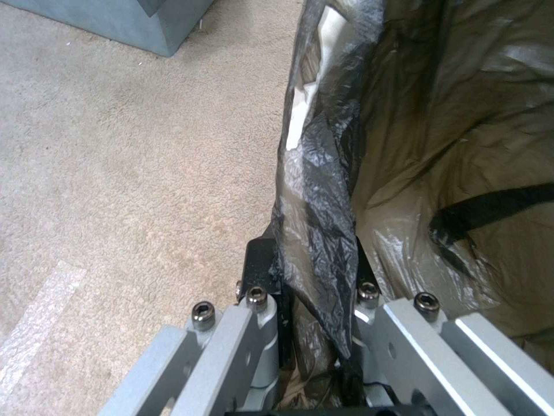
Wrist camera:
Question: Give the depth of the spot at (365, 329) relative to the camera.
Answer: 0.095 metres

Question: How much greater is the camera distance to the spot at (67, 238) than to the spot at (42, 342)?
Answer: 0.059 metres

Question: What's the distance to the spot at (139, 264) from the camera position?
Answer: 0.351 metres

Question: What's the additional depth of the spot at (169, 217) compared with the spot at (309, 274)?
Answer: 0.277 metres

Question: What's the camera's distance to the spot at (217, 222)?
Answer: 0.373 metres

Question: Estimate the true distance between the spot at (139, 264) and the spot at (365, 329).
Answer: 0.325 metres

